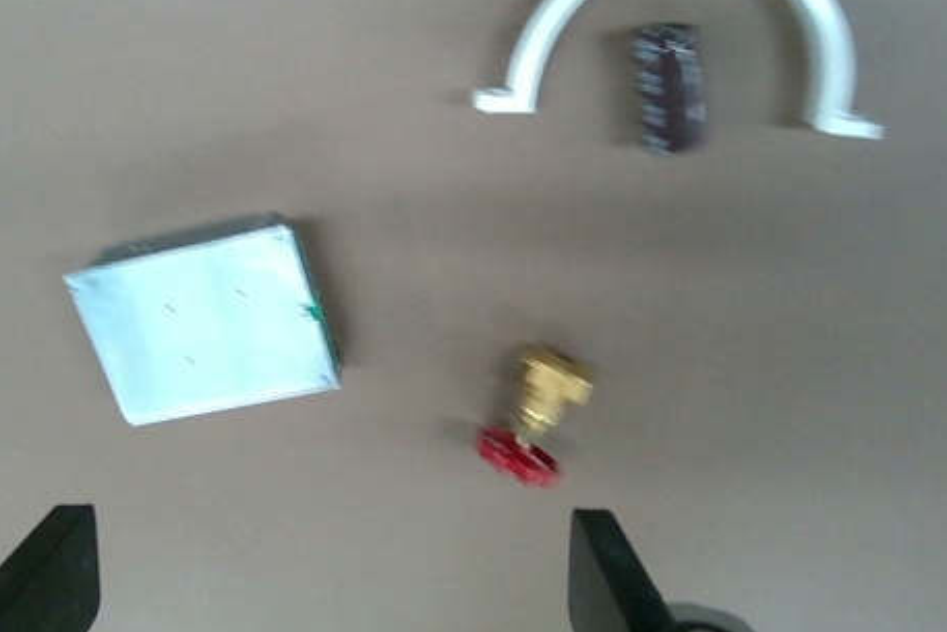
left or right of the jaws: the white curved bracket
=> Right.
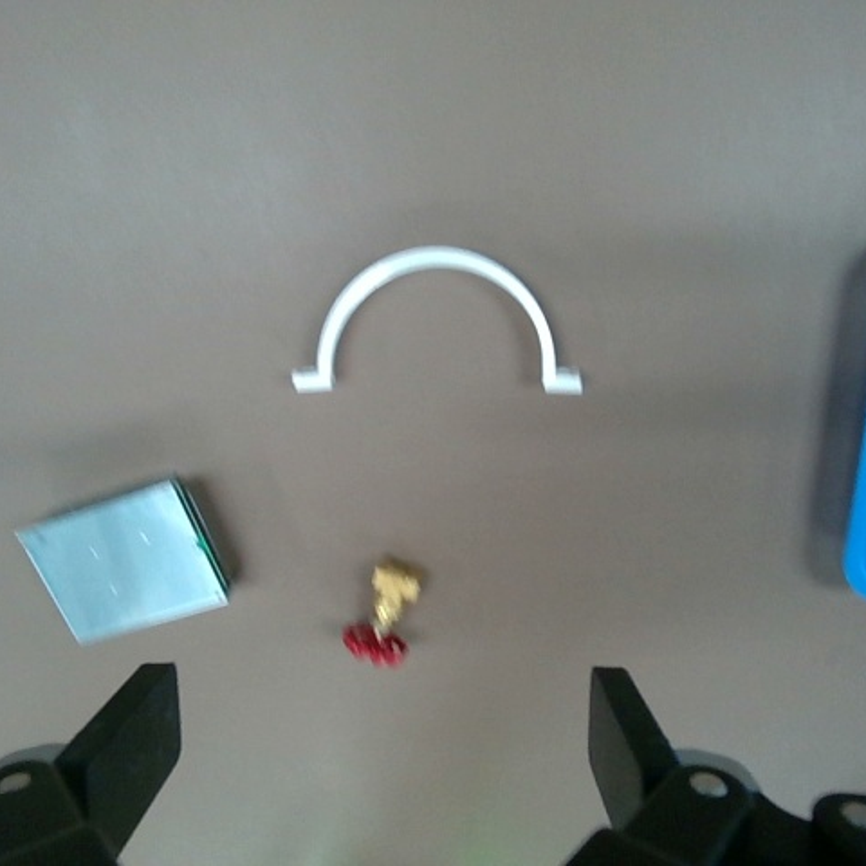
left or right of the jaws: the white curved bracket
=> Right.
